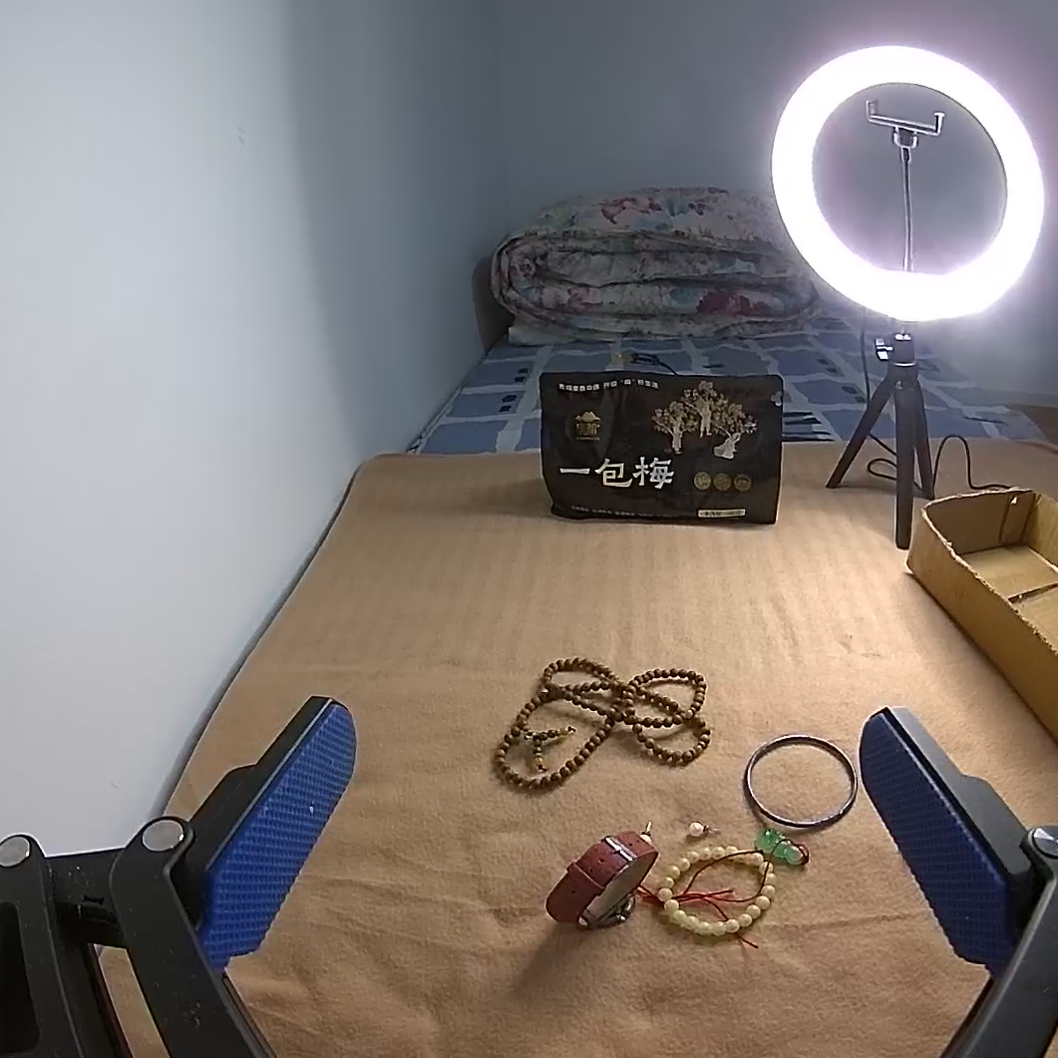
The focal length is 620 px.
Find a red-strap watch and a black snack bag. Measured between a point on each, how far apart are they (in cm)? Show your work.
Red-strap watch: at (612, 869), depth ≈ 25.4 cm
Black snack bag: at (635, 445), depth ≈ 58.7 cm
Offset across the image ≈ 24.1 cm
Depth offset = 58.7 − 25.4 = 33.3 cm
Straight-line distance = √(offset across the image² + depth offset²) = √(24.1² + 33.3²) = 41.1 cm
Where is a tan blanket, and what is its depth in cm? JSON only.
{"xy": [413, 981], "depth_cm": 24.2}
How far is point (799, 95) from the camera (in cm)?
40.4
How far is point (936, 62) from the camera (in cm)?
34.6
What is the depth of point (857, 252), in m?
0.476
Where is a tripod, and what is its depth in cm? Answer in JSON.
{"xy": [900, 373], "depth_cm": 52.6}
